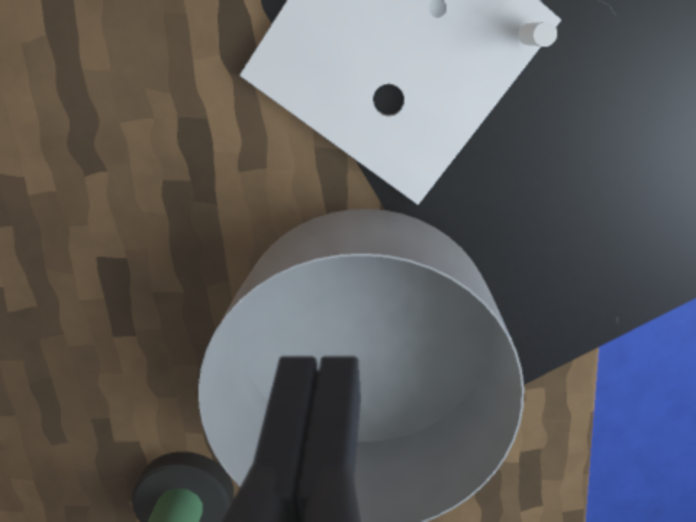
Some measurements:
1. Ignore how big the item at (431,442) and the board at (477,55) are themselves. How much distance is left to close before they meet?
about 0.5 in
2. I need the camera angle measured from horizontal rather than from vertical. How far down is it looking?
about 70 degrees
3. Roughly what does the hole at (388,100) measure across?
about 0.9 in
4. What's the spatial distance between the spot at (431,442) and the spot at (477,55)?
about 12.9 in
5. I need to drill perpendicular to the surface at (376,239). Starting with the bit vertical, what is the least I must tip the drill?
about 90 degrees
